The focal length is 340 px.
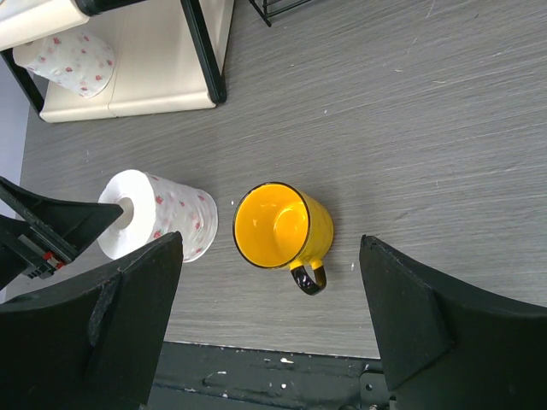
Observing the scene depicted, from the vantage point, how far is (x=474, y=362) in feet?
0.209

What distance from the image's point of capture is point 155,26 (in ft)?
1.873

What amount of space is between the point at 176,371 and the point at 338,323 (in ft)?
0.809

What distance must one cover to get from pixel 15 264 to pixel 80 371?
324 millimetres

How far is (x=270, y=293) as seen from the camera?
16.37 inches

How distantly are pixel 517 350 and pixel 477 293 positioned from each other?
0.105 feet

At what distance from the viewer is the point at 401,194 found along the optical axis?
1.191 ft

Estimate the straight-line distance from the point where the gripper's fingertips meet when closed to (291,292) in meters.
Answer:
0.269

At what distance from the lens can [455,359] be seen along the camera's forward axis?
0.071 meters

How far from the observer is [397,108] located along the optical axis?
1.246 feet

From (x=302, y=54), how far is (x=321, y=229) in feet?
0.830

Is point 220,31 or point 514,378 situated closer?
point 514,378

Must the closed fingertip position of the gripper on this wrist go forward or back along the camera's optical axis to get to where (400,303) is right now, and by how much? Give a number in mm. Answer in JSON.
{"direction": "back", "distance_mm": 48}

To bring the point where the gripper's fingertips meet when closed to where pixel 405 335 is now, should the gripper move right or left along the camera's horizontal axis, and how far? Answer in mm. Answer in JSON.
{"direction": "right", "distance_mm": 41}

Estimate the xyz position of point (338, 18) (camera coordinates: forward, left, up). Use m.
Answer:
(0.435, -0.084, 0.244)

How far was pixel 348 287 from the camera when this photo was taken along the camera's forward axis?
0.373 metres

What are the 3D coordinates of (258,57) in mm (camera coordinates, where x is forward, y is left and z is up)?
(486, 24, 214)

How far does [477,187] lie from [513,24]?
0.569 ft

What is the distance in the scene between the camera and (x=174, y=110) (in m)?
0.531

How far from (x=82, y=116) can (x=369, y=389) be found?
2.181ft

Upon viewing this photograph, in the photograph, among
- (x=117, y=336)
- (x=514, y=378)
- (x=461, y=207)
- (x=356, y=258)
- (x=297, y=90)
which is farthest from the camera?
(x=297, y=90)

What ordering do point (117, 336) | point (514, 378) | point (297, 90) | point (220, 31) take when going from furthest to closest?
point (220, 31)
point (297, 90)
point (117, 336)
point (514, 378)

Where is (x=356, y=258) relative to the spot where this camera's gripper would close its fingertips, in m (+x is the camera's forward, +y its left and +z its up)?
(0.224, -0.094, -0.042)

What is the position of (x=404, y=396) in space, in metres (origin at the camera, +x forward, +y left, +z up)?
(0.099, -0.039, -0.057)

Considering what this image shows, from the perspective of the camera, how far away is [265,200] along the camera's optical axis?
36.9 centimetres

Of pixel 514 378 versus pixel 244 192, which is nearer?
pixel 514 378

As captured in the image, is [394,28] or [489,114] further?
[394,28]
